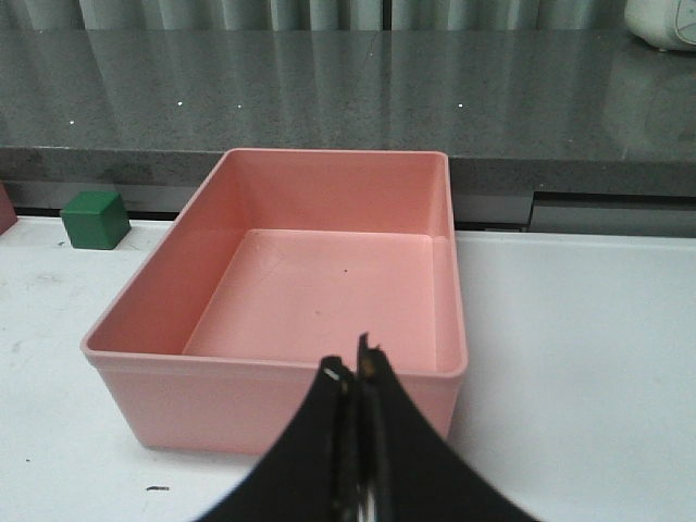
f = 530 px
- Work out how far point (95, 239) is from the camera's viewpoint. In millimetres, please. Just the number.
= 617
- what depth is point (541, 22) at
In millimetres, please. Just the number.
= 1084
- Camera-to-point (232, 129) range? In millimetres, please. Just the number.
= 665
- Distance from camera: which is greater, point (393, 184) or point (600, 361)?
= point (393, 184)
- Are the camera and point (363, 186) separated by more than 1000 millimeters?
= no
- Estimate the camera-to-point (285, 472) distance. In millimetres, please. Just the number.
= 72
